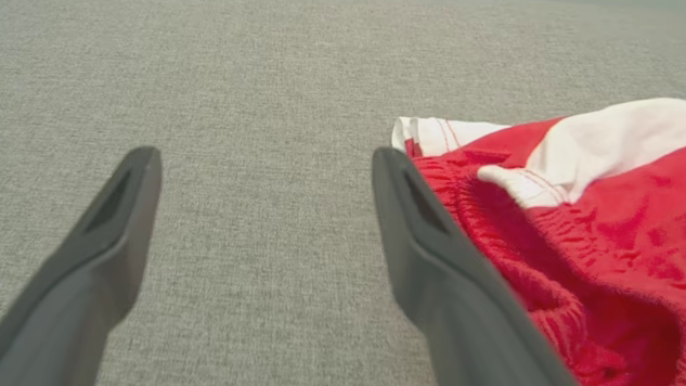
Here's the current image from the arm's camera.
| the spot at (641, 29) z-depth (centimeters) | 37 |
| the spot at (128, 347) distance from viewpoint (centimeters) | 17 |
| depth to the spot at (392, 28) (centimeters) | 34 |
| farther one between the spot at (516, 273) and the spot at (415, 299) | spot at (516, 273) |
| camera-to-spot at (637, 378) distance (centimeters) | 15 |
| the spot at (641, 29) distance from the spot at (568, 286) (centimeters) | 27 |
